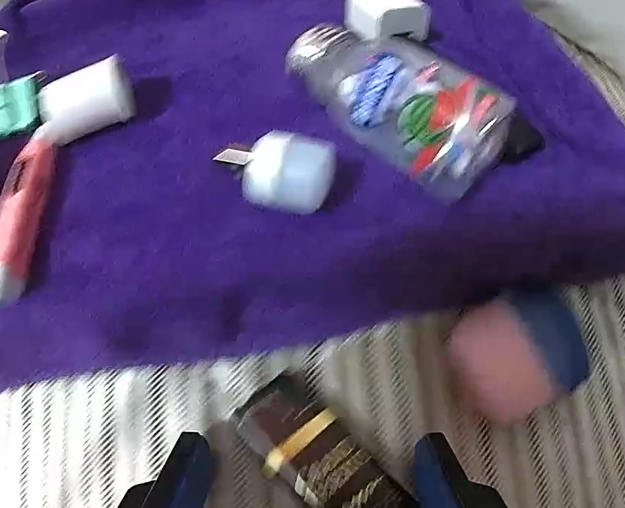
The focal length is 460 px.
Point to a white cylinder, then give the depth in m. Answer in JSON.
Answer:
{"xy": [89, 101], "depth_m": 0.160}

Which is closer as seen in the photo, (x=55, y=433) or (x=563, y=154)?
(x=55, y=433)

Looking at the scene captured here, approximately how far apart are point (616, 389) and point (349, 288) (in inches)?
3.84

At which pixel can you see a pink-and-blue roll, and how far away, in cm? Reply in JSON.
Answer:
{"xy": [517, 356], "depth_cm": 11.1}

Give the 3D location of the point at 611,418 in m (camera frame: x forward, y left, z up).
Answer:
(0.118, -0.096, -0.049)

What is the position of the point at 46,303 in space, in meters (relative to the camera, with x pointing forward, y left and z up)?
(0.101, 0.066, -0.010)

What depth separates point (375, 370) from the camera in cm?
12.8

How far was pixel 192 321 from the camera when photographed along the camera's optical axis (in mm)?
110

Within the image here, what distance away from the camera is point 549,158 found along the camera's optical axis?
164 millimetres

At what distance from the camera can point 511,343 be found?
113 mm

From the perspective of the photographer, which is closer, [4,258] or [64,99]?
[4,258]

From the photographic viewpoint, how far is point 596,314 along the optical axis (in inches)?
5.39

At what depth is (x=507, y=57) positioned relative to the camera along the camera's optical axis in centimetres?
18.5

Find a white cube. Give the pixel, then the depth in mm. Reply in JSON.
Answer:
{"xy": [384, 10], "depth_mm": 182}

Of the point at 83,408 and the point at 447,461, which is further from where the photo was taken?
the point at 83,408

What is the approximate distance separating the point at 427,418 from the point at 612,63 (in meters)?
0.233

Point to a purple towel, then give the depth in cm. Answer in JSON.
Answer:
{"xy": [167, 224], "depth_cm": 15.1}

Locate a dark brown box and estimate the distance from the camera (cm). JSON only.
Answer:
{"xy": [348, 492], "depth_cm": 10.2}

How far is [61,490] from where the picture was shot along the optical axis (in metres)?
0.109

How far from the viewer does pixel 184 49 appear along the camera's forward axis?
8.17 inches

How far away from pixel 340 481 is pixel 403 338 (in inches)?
1.86

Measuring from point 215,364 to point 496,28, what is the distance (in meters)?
0.192

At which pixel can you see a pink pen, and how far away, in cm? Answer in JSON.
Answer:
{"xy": [16, 222], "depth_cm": 13.8}
